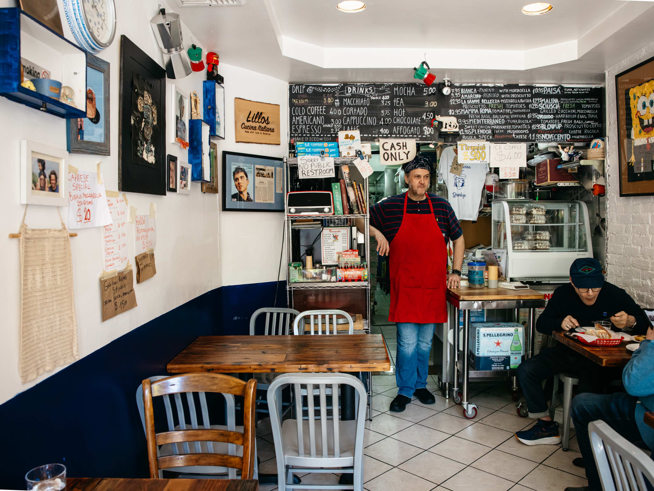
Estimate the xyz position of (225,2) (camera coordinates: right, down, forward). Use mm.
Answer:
(-607, -1444, 2762)

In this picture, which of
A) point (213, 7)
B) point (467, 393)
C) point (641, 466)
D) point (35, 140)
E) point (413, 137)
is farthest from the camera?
point (413, 137)

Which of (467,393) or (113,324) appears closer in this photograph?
(113,324)

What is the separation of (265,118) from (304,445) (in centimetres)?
294

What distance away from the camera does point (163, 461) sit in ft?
5.93

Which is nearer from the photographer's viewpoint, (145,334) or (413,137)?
(145,334)

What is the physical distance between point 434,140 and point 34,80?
3.61 meters

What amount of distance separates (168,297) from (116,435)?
85 cm

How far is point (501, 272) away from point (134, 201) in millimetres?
3585

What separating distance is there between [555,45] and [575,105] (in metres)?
0.74

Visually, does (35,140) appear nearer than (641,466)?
No

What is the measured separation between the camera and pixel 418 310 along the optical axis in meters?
3.78

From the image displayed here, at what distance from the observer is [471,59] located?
405 centimetres

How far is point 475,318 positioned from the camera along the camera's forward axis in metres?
4.09

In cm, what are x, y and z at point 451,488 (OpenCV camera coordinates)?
(72, 140, 267)

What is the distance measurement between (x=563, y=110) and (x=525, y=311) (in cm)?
195

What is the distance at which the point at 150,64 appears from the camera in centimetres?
245

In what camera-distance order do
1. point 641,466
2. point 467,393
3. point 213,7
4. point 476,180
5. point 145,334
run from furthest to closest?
point 476,180, point 467,393, point 213,7, point 145,334, point 641,466

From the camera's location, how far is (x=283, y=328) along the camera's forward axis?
4.02m

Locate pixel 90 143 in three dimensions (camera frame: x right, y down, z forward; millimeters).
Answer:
(-945, -407, 1850)

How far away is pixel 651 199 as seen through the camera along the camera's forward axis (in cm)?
360

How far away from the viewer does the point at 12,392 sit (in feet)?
4.55

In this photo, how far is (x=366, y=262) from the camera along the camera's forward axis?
4211mm
